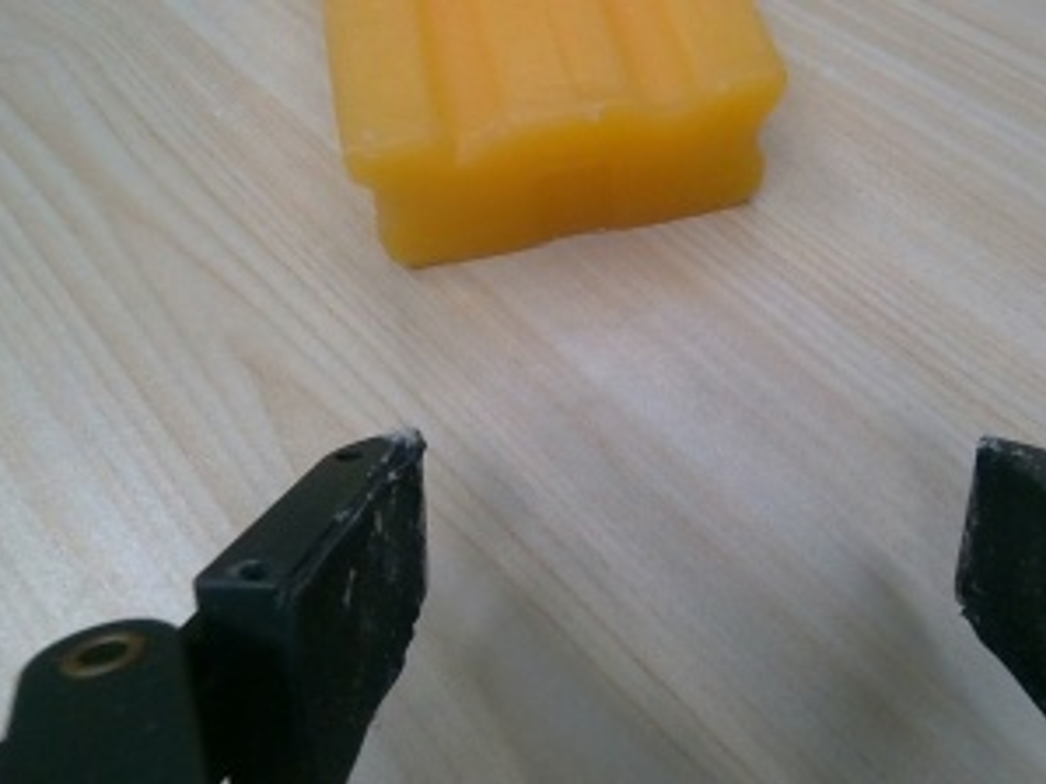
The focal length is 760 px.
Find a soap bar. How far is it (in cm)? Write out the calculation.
Pixel: (550, 117)
Edges: (341, 133), (757, 133)
Span in pixels = 757 - 341 = 416 px
Physical span ≈ 6.8 cm
Distance from the camera = focal length * physical span / span in pixels = 760 * 6.8 / 416 = 12.4 cm
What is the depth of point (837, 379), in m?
0.132
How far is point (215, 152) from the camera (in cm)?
15.4
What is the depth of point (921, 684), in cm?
11.2
